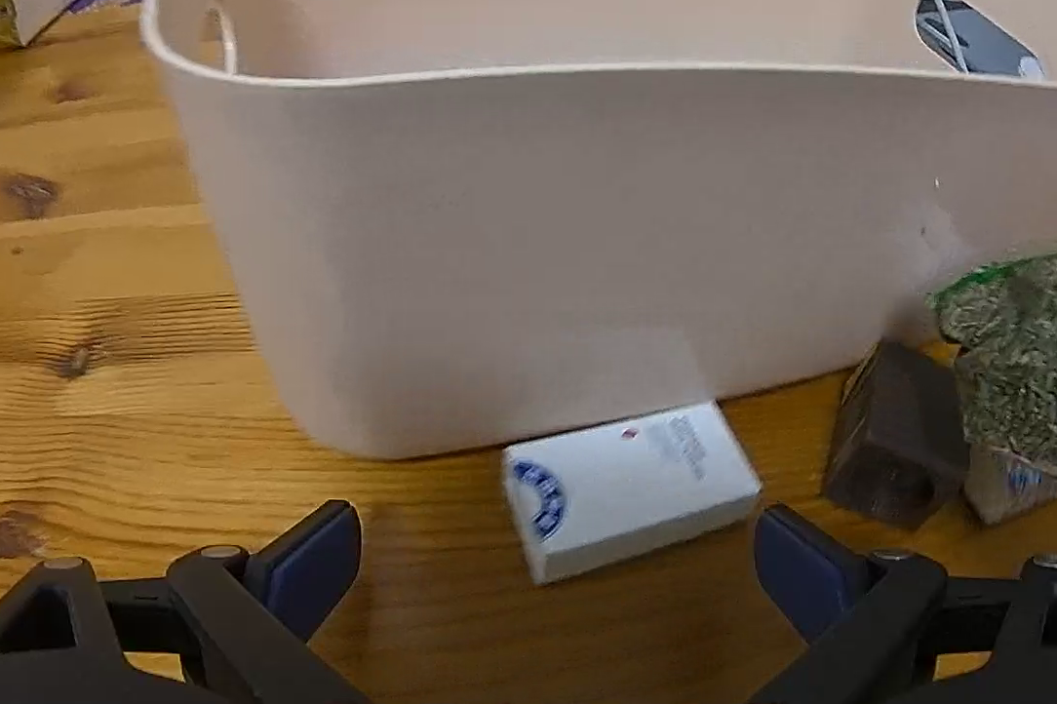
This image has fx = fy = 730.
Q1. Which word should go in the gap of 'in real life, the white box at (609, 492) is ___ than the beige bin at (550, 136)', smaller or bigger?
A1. Smaller.

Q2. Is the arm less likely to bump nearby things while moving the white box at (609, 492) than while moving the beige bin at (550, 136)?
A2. Yes.

